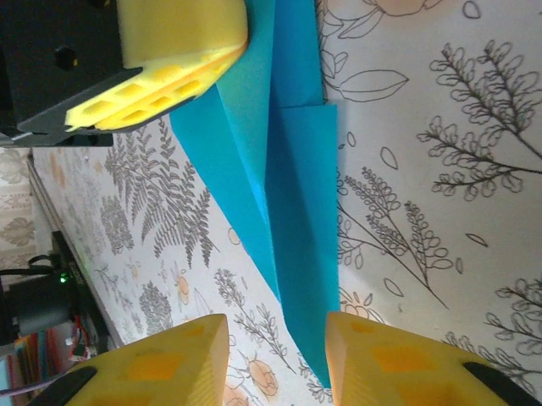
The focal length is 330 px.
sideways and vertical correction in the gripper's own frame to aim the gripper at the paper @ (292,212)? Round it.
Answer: Right by 1 cm, up by 2 cm
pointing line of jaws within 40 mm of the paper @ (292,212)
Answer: Yep
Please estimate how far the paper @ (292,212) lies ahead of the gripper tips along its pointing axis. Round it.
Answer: 3 cm
